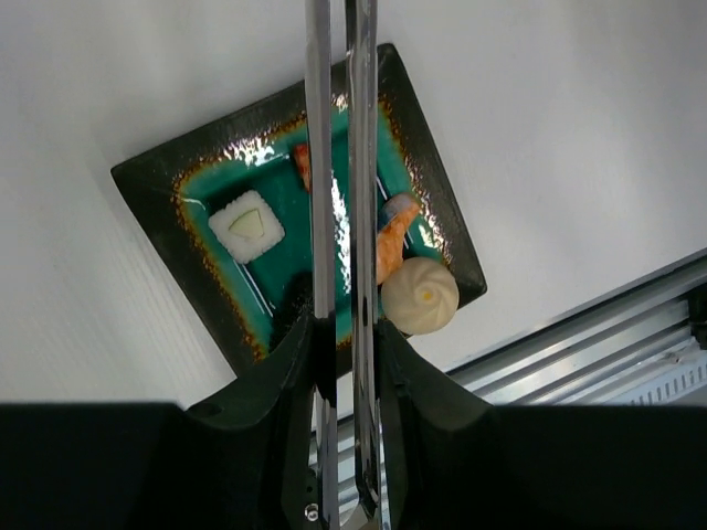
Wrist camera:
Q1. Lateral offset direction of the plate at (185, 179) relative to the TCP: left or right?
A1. For alignment with the plate at (185, 179), the direction of travel is left.

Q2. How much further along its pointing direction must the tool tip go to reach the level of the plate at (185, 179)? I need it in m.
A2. Along the tool axis, the plate at (185, 179) sits beyond the tool tip by 0.145 meters.

